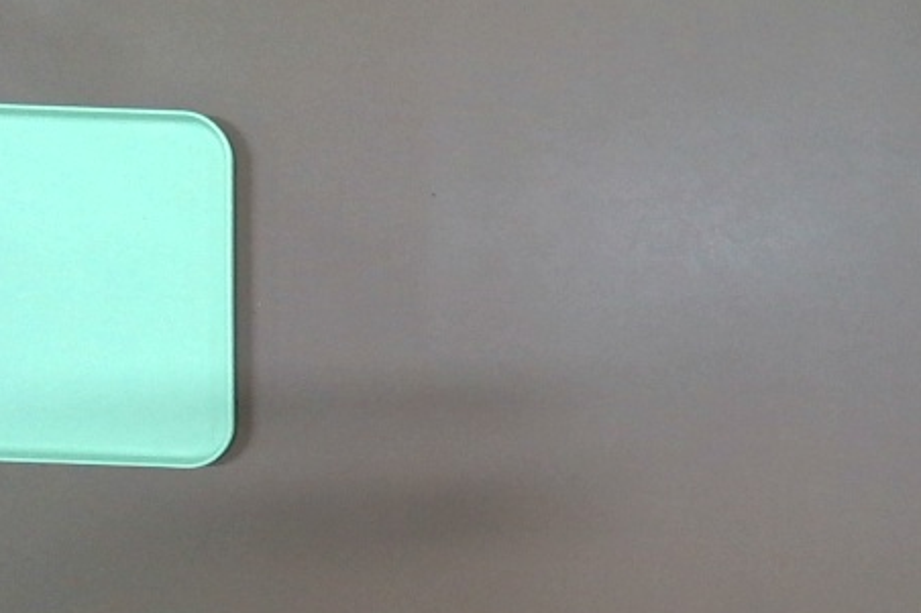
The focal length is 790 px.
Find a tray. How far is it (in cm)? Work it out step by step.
Position in the image: (74, 298)
Edge pixels: (74, 108), (74, 461)
Size in pixels = 461 - 108 = 353 px
Real size: about 26.5 cm
Distance = focal length * real size / size in pixels = 790 * 26.5 / 353 = 59.3 cm
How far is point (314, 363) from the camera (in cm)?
60.0
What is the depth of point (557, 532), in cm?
61.3
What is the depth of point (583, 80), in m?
0.579
